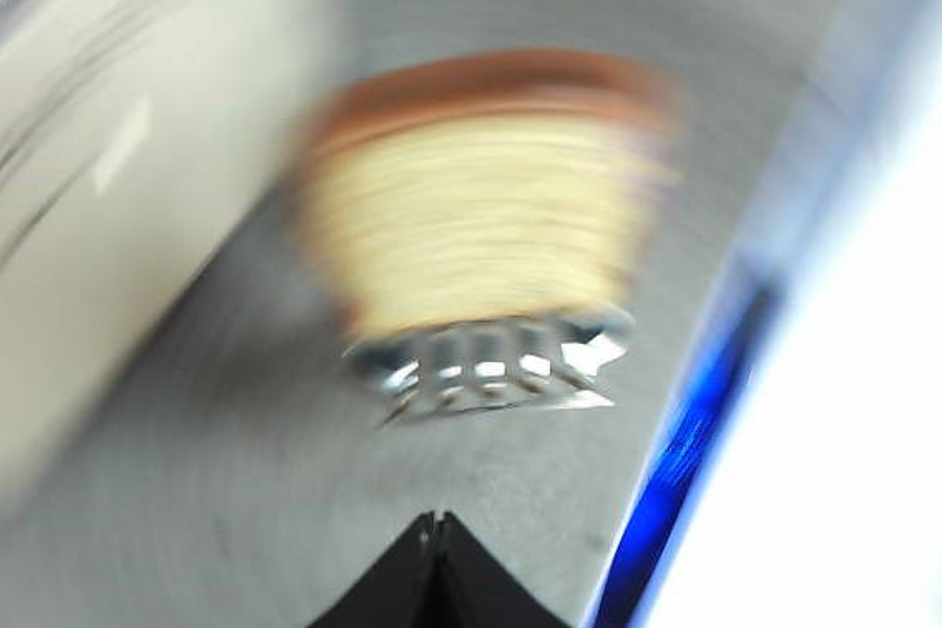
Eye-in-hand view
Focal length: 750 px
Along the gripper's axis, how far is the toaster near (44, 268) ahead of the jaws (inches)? Approx. 4.4in.
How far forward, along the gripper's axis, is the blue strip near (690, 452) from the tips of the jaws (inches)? Approx. 6.9in.
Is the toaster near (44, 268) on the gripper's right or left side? Left.
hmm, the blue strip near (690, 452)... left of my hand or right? Right.
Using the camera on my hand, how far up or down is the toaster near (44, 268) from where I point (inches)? Up by 1.0in.
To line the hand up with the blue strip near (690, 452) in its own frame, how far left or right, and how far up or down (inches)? Right by 4.2in; down by 2.6in.
